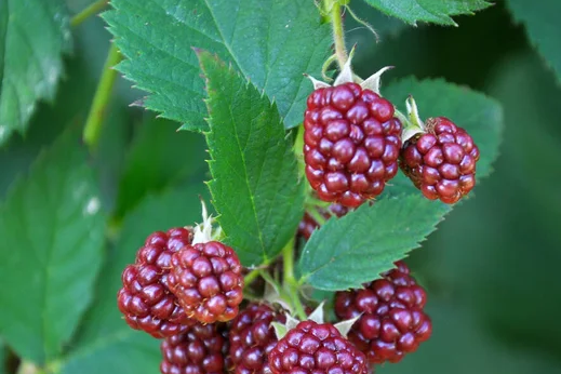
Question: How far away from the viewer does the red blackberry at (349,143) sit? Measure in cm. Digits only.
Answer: 18.9

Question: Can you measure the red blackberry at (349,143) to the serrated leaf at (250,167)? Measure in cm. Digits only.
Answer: 2.5

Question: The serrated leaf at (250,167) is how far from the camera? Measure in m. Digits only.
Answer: 0.207

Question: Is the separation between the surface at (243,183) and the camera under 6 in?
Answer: nope

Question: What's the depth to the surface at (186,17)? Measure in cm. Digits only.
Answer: 21.8

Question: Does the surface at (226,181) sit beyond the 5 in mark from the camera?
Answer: yep

